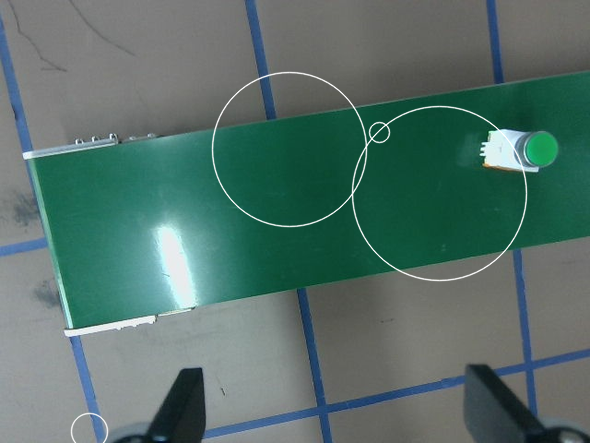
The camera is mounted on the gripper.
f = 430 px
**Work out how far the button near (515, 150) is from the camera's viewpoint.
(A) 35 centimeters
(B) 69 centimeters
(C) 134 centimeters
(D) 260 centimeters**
(A) 35 centimeters

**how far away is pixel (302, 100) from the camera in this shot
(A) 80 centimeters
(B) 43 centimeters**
(B) 43 centimeters

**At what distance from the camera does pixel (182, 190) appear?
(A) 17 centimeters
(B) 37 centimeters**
(B) 37 centimeters

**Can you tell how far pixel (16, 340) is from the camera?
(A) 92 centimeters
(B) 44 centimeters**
(B) 44 centimeters

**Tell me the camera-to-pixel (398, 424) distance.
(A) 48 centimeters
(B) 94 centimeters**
(A) 48 centimeters

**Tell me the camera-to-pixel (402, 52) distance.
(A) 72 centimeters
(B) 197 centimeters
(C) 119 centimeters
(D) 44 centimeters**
(D) 44 centimeters

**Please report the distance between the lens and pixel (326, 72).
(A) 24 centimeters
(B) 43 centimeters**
(B) 43 centimeters

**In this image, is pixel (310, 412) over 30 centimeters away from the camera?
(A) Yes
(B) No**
(A) Yes

